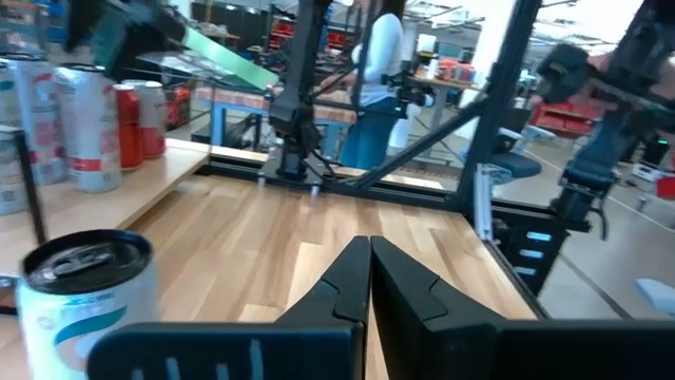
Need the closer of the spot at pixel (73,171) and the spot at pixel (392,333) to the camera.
the spot at pixel (392,333)
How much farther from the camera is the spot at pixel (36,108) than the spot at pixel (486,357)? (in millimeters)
368 millimeters
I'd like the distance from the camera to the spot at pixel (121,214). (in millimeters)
415 millimeters
